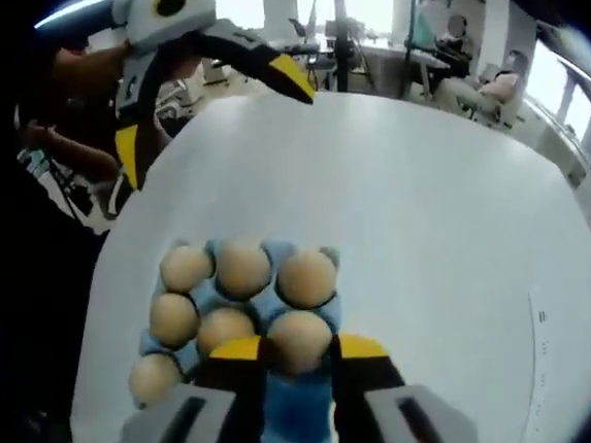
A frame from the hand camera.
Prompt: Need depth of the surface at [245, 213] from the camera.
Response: 22.4 cm or so.

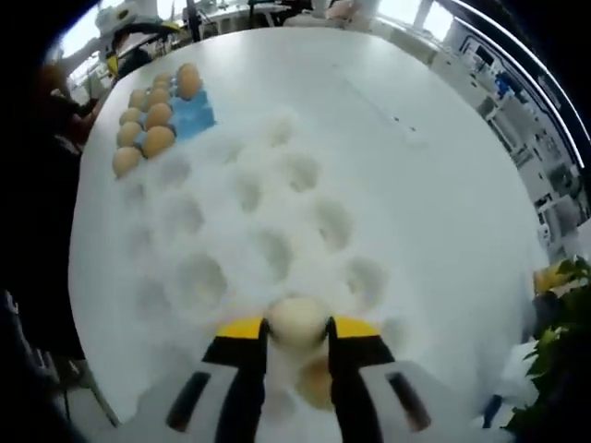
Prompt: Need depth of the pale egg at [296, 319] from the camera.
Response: 9.7 cm or so.

